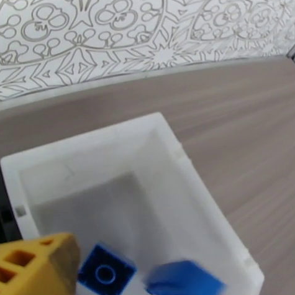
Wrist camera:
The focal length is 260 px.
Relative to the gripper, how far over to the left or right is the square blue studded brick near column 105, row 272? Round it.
2 in to the left

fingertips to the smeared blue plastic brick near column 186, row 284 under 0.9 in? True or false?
False

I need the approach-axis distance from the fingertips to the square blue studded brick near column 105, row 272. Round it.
1 in

